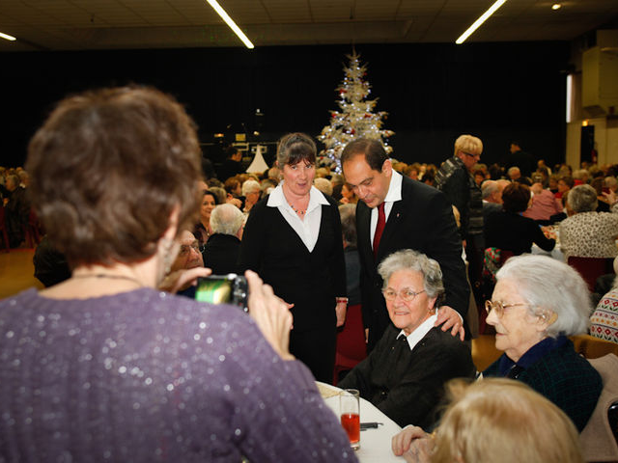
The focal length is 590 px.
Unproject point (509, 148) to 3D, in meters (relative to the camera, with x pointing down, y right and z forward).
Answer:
(-2.47, 5.92, 17.59)

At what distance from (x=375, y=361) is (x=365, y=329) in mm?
687

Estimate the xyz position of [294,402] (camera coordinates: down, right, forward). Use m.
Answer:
(0.23, -0.02, 0.79)

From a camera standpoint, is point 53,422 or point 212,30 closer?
point 53,422

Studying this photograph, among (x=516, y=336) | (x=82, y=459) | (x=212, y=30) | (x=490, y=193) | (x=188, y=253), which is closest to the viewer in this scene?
(x=82, y=459)

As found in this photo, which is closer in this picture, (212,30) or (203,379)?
(203,379)

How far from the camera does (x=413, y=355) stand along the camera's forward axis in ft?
7.85

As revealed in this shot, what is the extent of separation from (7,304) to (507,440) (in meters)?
0.90

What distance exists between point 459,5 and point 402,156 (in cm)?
624

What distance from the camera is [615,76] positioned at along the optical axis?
13907mm

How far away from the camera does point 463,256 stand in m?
5.94

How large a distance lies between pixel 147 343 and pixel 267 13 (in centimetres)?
1298

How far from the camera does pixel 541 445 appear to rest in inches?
44.5

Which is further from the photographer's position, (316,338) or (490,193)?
(490,193)

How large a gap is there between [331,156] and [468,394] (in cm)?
1040

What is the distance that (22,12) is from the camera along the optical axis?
12398 mm

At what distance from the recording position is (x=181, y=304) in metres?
0.79

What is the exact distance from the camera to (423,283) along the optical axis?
256 centimetres

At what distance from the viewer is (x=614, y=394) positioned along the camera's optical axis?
180 cm

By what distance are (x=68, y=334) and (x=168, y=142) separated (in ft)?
0.95

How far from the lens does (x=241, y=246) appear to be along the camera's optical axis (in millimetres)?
3187

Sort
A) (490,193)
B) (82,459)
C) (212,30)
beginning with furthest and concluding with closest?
(212,30), (490,193), (82,459)

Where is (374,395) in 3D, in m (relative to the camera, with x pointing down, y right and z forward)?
(0.69, 0.27, 2.51)
